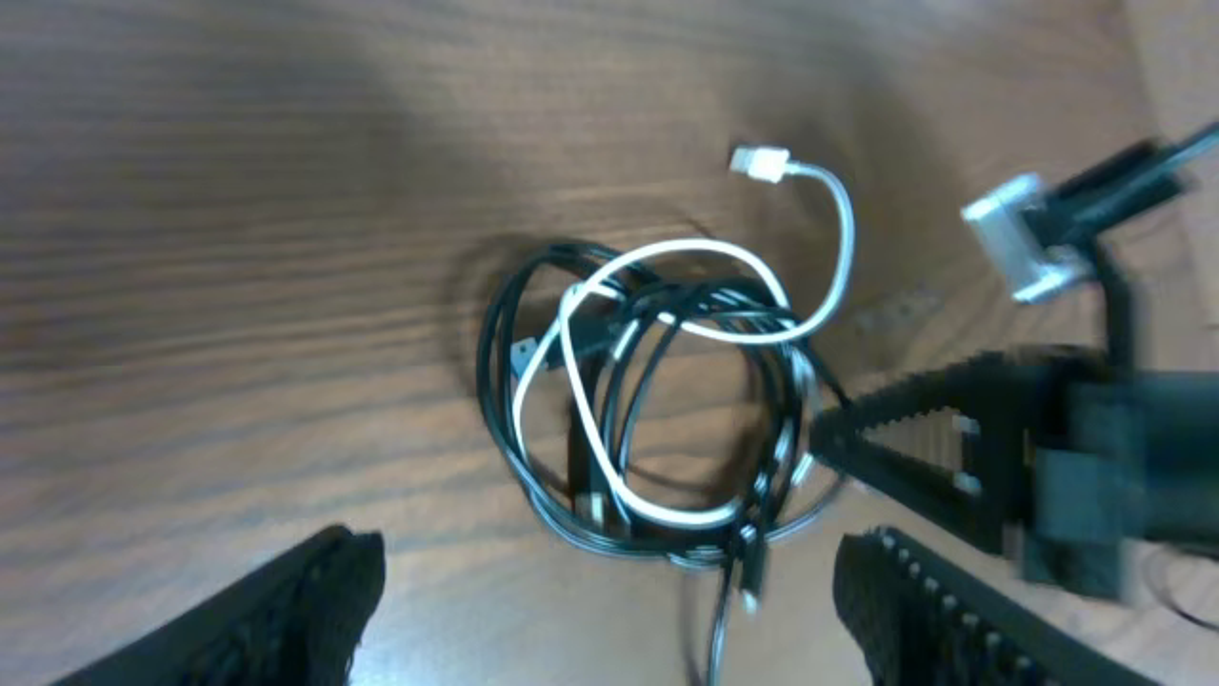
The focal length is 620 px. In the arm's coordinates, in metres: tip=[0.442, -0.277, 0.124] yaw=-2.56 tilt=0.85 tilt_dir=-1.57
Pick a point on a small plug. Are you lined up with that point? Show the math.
Small plug: pixel (759, 161)
Spot straight below the gripper: (401, 518)
Offset right in the picture: about 0.151 m
Offset up in the picture: about 0.166 m
Picture right, in the arm's axes = (cos(yaw), sin(yaw)) = (cos(-2.56), sin(-2.56)) = (-0.836, -0.549)
Picture up, in the arm's axes = (-sin(yaw), cos(yaw)) = (0.549, -0.836)
Move = offset right * picture right + offset up * picture up = 0.151 * (-0.836, -0.549) + 0.166 * (0.549, -0.836) = (-0.035, -0.222) m
Goal = tip + move = (0.442, -0.277) + (-0.035, -0.222) = (0.407, -0.499) m
Length of the move = sqrt((-0.035)^2 + (-0.222)^2) = 0.225 m
Lined up (within 0.02 m)? 0.225 >= 0.02, so no
